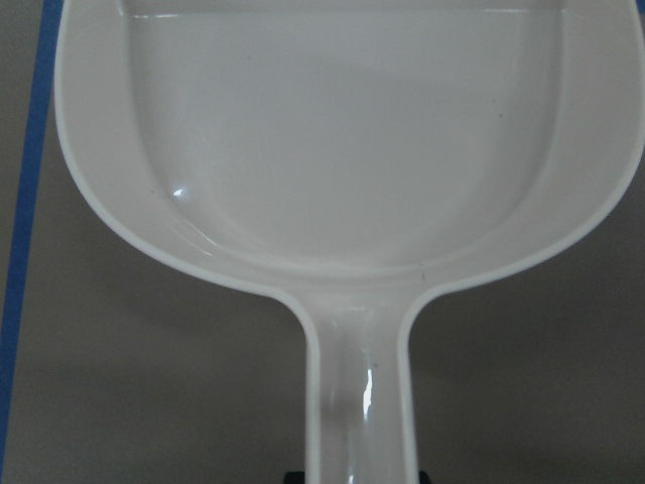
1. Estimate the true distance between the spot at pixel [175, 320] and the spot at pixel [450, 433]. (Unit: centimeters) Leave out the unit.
15.4
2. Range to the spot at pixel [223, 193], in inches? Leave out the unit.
8.3
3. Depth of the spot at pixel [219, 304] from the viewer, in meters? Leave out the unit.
0.240
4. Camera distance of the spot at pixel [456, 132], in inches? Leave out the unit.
8.4
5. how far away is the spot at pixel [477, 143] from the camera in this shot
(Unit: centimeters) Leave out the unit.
21.2
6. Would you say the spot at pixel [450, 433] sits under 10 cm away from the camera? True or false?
False
